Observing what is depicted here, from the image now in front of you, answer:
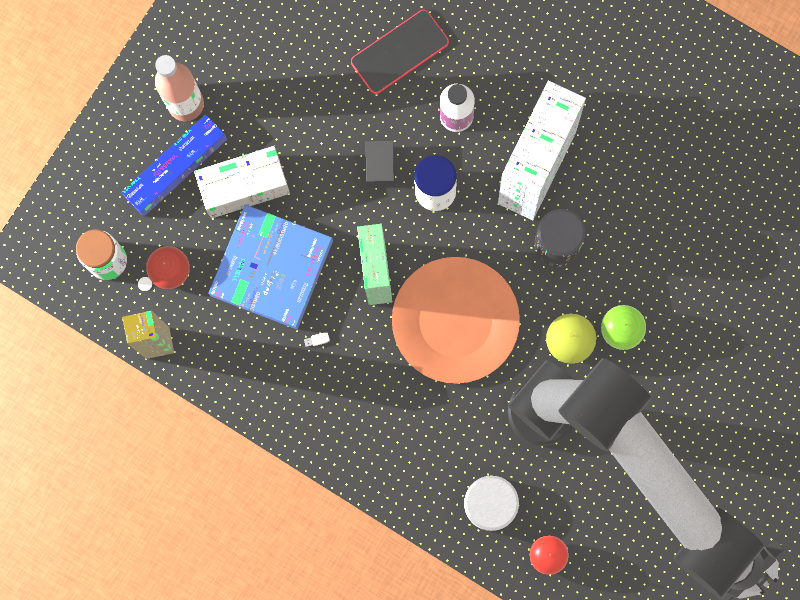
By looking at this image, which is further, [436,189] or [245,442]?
[245,442]

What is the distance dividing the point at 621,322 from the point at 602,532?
33.2 cm

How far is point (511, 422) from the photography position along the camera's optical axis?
2.974 m

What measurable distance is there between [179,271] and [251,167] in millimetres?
201

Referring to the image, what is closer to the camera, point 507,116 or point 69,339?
point 507,116

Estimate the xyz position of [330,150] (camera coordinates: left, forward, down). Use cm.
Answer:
(11.3, 308.1, -24.4)

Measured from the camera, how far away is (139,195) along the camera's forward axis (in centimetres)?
303.8

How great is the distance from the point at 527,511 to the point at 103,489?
3.758 ft

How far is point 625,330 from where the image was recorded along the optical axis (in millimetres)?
2960

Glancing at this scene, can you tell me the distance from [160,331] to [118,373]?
37.62 inches

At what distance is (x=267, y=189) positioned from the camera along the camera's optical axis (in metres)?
3.001

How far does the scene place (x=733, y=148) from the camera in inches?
120.72

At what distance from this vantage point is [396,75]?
10.135ft

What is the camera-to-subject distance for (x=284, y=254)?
3025mm

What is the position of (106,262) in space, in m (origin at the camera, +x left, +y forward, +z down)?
(0.457, 2.944, -0.058)

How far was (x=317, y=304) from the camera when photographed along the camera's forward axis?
3.043m

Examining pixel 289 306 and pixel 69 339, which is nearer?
pixel 289 306
